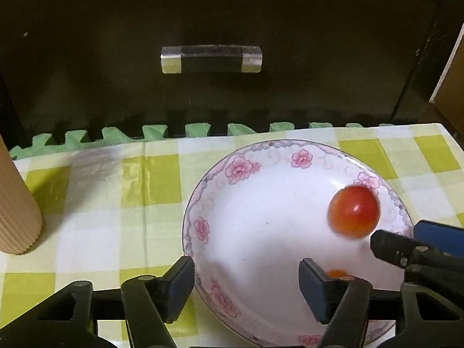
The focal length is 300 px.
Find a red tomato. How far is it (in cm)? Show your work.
Pixel: (354, 211)
Endpoints: (348, 236), (361, 185)
Span in the image = sqrt((361 - 348)^2 + (236 - 185)^2) = 53 px
Actual span ≈ 4.1 cm
Depth = focal length * actual span / span in the image = 300 * 4.1 / 53 = 23.2 cm
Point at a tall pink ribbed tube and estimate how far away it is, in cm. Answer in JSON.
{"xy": [7, 221], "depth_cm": 17.0}
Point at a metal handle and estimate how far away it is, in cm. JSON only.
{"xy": [176, 59], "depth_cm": 23.7}
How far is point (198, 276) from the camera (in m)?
0.186
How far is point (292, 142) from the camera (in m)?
0.266
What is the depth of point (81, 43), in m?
0.219
